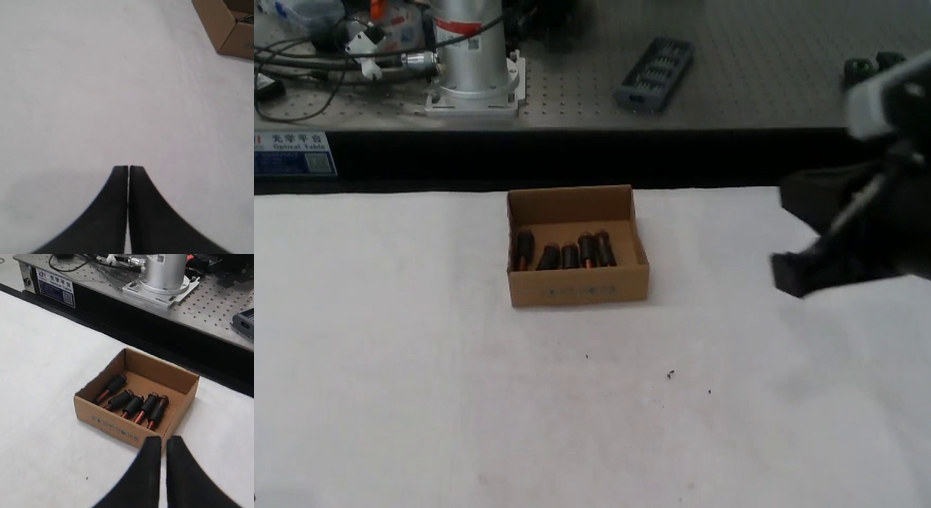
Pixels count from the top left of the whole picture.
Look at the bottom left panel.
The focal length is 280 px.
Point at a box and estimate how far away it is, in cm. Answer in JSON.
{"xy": [108, 421], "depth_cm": 41.1}
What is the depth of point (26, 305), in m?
0.654
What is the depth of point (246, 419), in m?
0.477
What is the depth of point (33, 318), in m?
0.620
